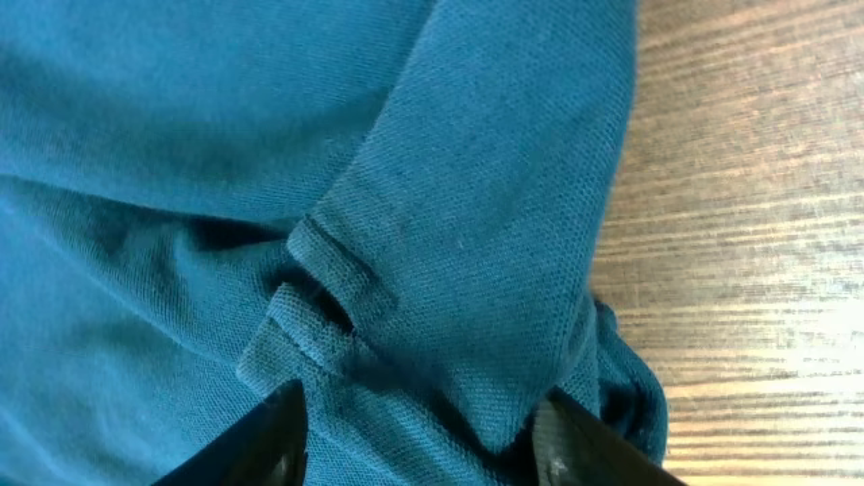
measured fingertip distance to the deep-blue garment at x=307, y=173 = 7 cm
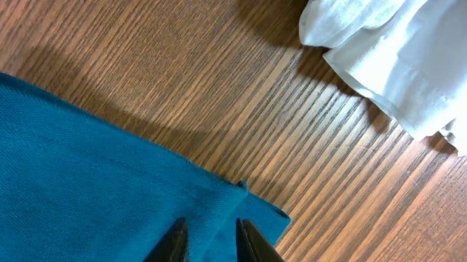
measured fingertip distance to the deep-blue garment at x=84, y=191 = 8 cm
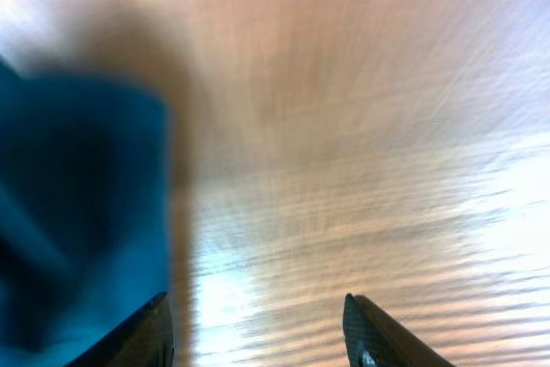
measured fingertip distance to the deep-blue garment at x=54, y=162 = 13 cm
